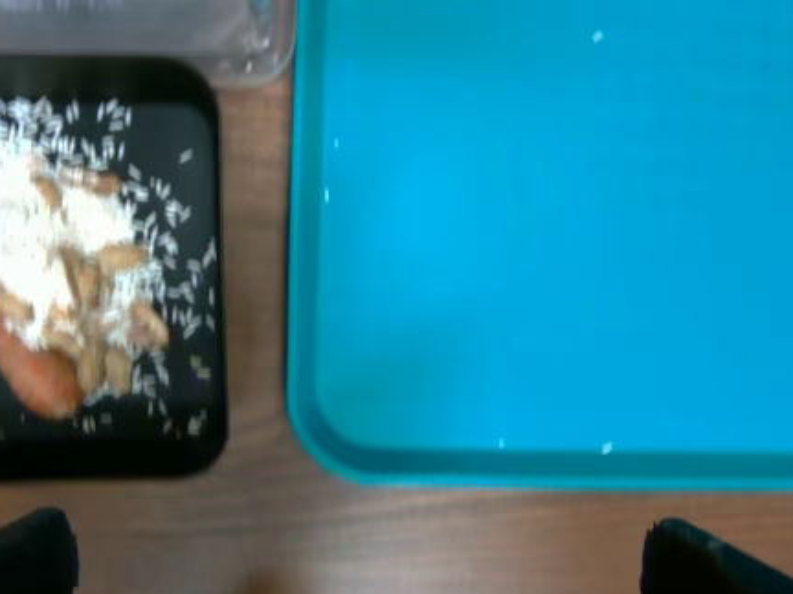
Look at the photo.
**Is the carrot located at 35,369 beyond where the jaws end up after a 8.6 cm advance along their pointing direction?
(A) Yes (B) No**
(A)

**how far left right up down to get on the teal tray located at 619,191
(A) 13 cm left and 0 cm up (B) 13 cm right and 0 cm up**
(B)

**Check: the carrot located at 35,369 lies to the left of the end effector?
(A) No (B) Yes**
(B)

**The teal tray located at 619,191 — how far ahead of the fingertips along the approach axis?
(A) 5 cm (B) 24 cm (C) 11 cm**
(B)

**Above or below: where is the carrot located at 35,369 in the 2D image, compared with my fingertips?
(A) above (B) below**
(A)

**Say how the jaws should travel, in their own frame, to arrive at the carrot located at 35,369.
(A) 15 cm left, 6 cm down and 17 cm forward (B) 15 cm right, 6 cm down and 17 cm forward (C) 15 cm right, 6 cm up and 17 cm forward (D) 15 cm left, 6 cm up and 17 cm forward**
(A)

